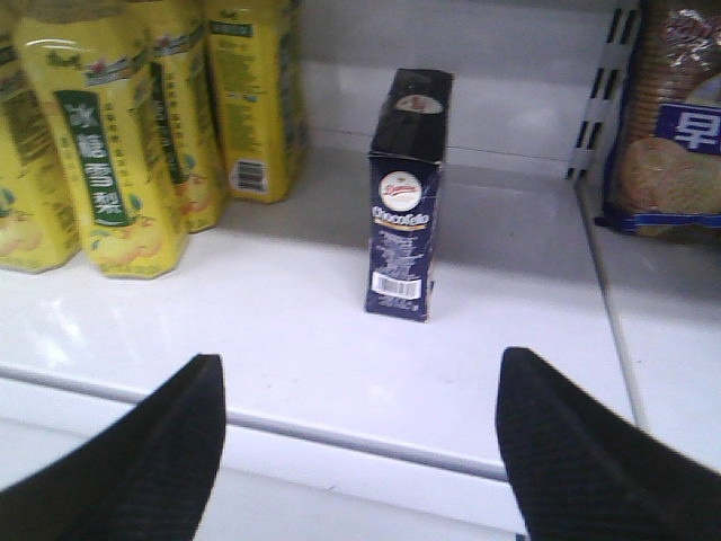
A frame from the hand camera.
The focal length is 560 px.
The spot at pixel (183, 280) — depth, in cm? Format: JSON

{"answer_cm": 39}

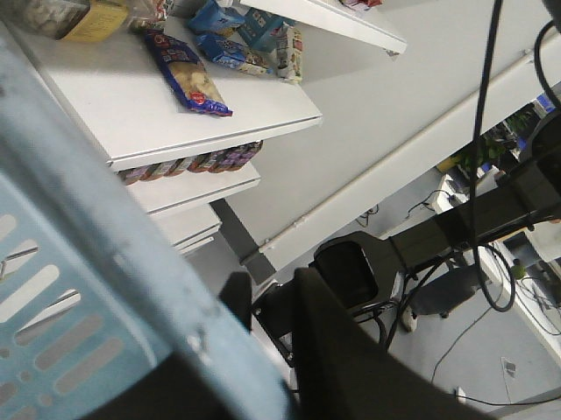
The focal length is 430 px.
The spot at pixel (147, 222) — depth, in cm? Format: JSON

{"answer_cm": 7}

